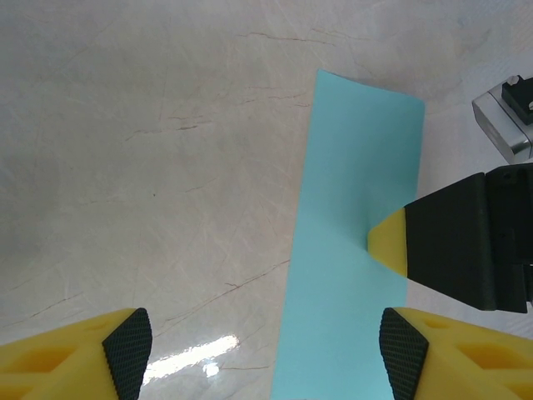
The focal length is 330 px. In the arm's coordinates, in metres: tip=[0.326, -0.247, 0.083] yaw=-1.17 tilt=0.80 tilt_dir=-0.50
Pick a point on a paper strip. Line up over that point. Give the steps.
Paper strip: at (350, 167)
Going straight down, the gripper lands at: (172, 283)
Error right in the picture ≈ 0.120 m
Error up in the picture ≈ 0.058 m
Picture right, in the arm's axes = (cos(yaw), sin(yaw)) = (cos(-1.17), sin(-1.17)) = (0.390, -0.921)
Picture up, in the arm's axes = (-sin(yaw), cos(yaw)) = (0.921, 0.390)
Move = error right · picture right + error up · picture up = 0.120 · (0.390, -0.921) + 0.058 · (0.921, 0.390) = (0.100, -0.088) m
Target = tip + move = (0.326, -0.247) + (0.100, -0.088) = (0.426, -0.335) m
Length of the move = √(0.100² + (-0.088)²) = 0.133 m
Lined up to begin with (within 0.02 m)? 0.133 ≥ 0.02, so no
